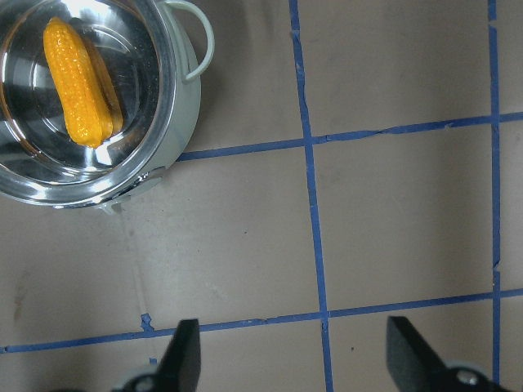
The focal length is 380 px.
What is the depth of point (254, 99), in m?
0.468
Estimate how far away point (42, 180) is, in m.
0.376
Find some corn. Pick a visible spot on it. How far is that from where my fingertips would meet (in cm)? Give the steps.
Where the fingertips would meet: at (292, 335), depth ≈ 16.0 cm
Corn: at (86, 109), depth ≈ 38.7 cm
Ahead = object depth − fingertip depth = 38.7 − 16.0 = 22.7 cm
Right of the fingertips ≈ -19.6 cm
Down from the fingertips ≈ -14.6 cm
Total distance = √(ahead² + right² + down²) = √(22.7² + (-19.6)² + (-14.6)²) = 33.4 cm
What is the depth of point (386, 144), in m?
0.478
